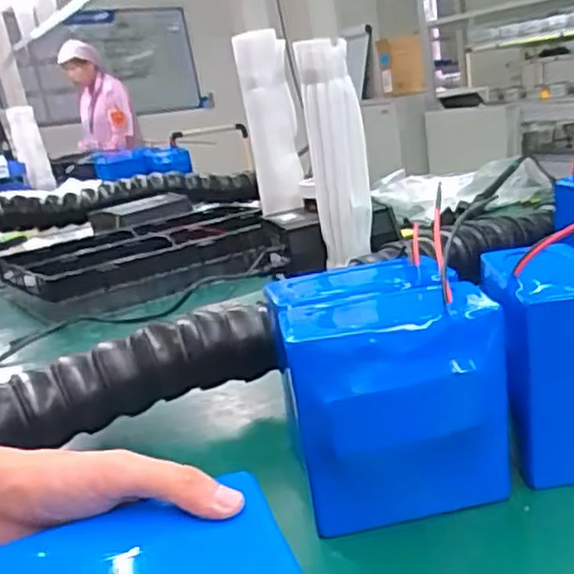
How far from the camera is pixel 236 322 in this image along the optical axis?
25.65 inches

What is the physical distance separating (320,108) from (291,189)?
204 mm

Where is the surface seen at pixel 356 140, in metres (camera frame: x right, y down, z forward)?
(0.096, -0.193, 0.949)

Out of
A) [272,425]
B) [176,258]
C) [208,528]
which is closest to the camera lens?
[208,528]

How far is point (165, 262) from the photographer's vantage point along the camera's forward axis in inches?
43.59

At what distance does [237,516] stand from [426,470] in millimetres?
151

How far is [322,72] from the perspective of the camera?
36.10 inches

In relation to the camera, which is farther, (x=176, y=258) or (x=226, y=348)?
(x=176, y=258)

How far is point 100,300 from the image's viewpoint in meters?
1.063

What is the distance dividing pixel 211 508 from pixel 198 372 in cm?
31.4

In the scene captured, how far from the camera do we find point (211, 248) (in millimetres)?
1149

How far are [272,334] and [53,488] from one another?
0.326 m

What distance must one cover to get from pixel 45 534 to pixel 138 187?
52.48 inches

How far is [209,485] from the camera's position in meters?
0.342

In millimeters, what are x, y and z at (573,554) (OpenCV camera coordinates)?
(202, 188, 442)

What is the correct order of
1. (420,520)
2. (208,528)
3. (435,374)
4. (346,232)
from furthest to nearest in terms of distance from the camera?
(346,232), (420,520), (435,374), (208,528)

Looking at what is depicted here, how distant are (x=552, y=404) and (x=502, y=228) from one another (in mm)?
382

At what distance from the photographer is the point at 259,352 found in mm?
654

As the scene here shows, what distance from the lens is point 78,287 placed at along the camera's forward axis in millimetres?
1072

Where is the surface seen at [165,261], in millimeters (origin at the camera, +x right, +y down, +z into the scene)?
(-182, -33, 1108)

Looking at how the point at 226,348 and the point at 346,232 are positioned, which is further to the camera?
the point at 346,232

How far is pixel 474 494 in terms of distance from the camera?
448 millimetres

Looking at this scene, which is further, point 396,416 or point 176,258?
point 176,258
